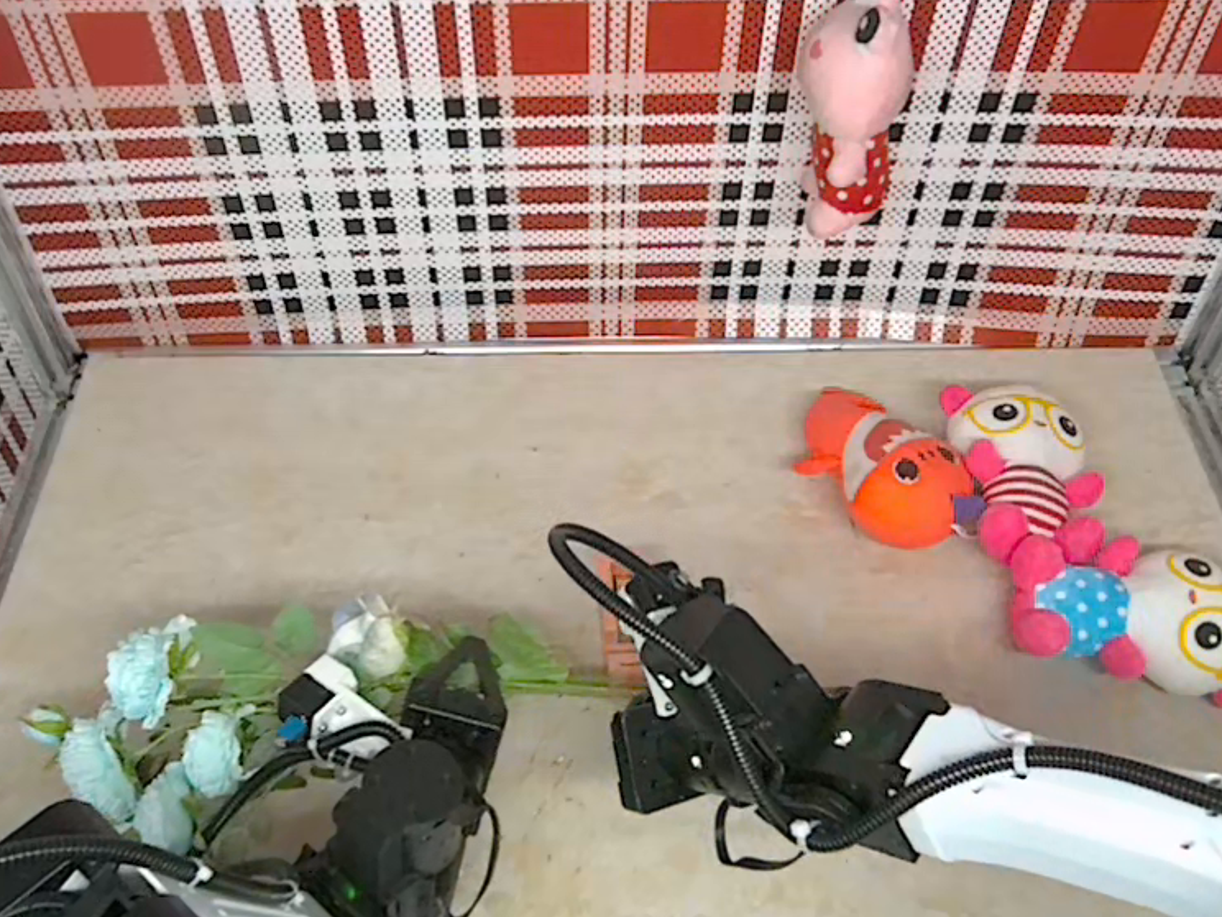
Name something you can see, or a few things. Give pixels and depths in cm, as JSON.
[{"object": "pink hanging plush toy", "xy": [856, 53], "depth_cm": 91.6}, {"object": "pink striped owl plush", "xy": [1027, 452], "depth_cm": 106.4}, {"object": "orange fish plush toy", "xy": [904, 488], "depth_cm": 101.3}]
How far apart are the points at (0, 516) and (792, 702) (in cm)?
85.8
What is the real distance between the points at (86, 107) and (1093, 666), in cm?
97.9
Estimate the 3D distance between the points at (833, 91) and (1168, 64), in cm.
32.8
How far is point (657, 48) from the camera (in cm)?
102.9
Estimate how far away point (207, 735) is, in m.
0.81
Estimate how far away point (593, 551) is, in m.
0.72
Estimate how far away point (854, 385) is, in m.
1.23
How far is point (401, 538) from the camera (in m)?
1.10
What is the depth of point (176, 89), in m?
1.04
